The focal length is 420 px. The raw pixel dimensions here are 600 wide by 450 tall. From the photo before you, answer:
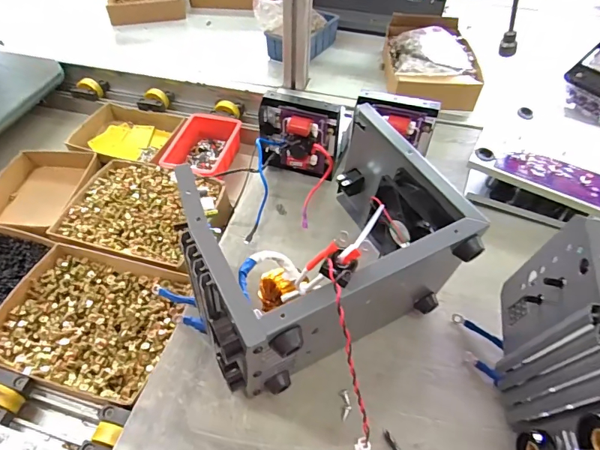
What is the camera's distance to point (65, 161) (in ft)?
2.420

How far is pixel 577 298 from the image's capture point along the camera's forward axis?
0.317 metres

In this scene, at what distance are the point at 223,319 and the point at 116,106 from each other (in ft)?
2.075

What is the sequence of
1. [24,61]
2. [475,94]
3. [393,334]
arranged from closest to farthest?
[393,334] → [475,94] → [24,61]

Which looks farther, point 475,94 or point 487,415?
point 475,94

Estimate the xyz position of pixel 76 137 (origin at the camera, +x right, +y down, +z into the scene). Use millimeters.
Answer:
(-403, -157, 735)

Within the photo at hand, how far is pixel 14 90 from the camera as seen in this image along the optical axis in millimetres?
747

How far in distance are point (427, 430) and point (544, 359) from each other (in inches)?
4.71

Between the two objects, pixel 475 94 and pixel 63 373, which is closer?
pixel 63 373

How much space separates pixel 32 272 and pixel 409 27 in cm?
75.0

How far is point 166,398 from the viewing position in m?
0.403

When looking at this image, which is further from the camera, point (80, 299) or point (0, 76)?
point (0, 76)

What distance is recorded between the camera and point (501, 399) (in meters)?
0.398

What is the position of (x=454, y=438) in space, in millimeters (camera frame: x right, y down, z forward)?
(136, 189, 379)

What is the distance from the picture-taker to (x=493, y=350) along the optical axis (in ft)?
1.403

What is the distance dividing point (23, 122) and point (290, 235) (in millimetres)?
596

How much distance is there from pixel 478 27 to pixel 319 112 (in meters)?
0.586

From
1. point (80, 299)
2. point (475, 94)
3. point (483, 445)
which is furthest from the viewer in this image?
point (475, 94)

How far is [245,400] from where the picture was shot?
1.318 feet

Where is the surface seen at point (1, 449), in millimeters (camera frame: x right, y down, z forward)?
(-268, 202, 364)

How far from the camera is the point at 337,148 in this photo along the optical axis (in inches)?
23.44

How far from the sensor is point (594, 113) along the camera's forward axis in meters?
0.690

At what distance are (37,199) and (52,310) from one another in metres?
0.274
